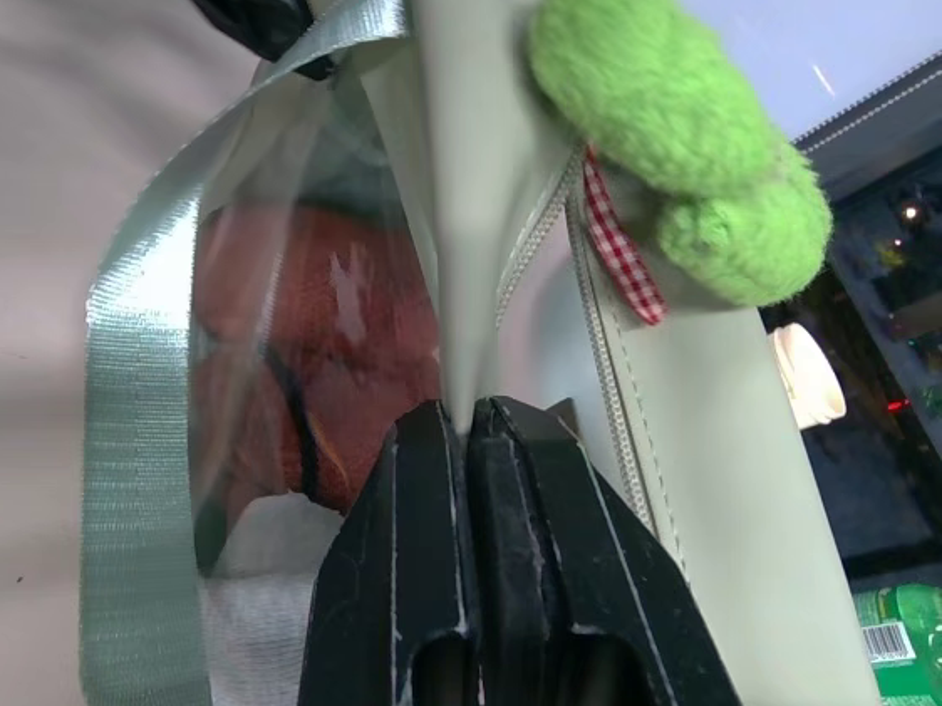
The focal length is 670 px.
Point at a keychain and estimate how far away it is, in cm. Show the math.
Location: (674, 108)
Opposite edges: (623, 170), (746, 79)
Apparent size = sqrt((746 - 623)^2 + (170 - 79)^2) = 153 px
Physical size: about 2.5 cm
Distance from the camera = focal length * physical size / apparent size = 670 * 2.5 / 153 = 10.9 cm
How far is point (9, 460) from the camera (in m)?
0.180
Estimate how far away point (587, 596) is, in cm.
6.1
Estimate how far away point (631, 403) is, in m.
0.120
